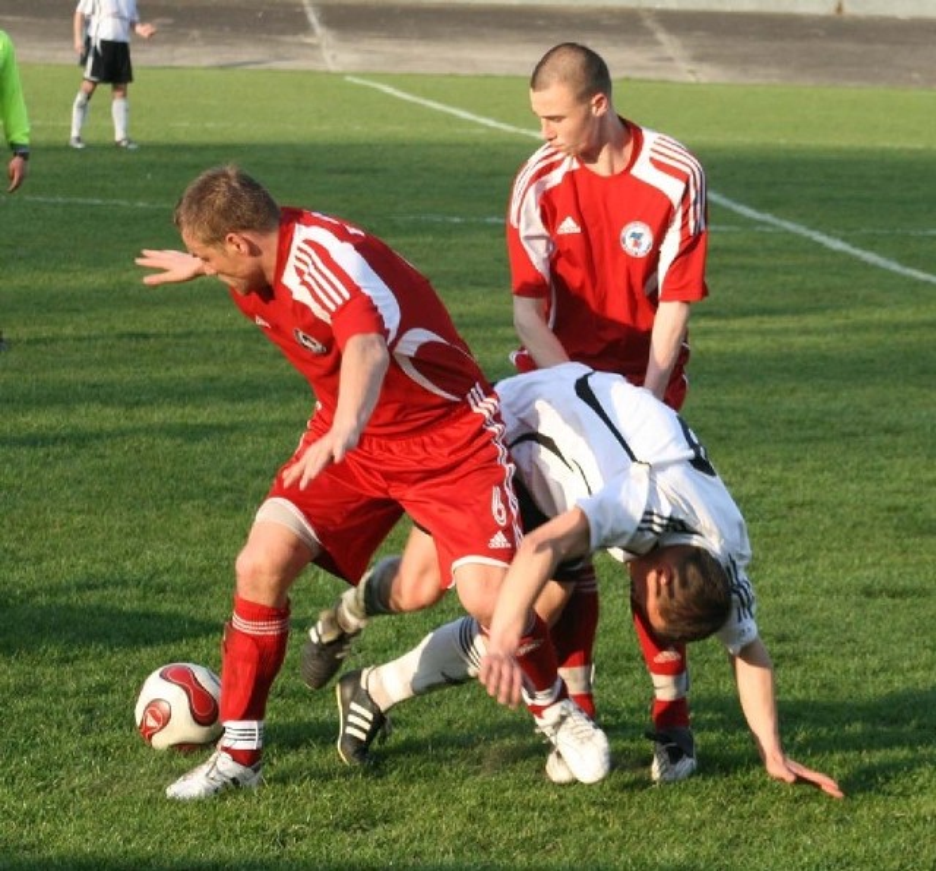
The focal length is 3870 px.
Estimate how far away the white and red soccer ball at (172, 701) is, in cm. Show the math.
Opposite edges: (177, 662), (177, 748)
True size ~ 24.8 cm
Size in the image = 748 - 662 = 86 px
Depth = focal length * true size / size in the image = 3870 * 24.8 / 86 = 1116.0 cm
